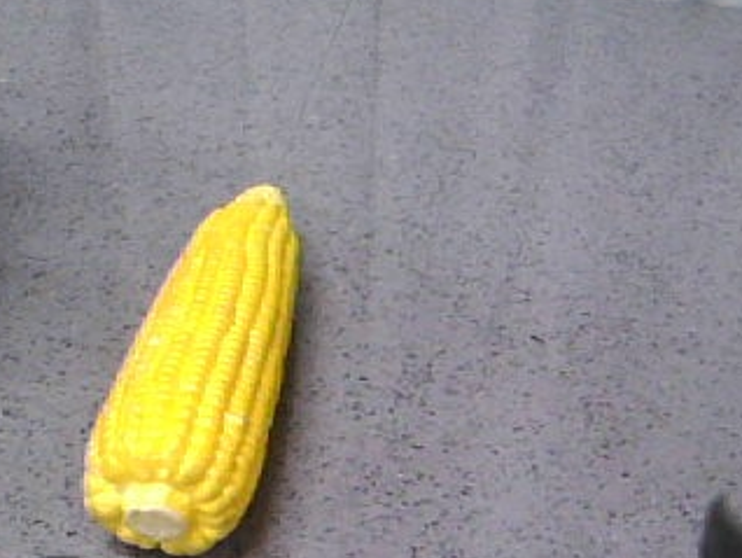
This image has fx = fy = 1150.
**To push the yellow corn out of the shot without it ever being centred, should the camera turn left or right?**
Right

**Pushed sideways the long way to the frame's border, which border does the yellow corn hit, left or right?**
Right

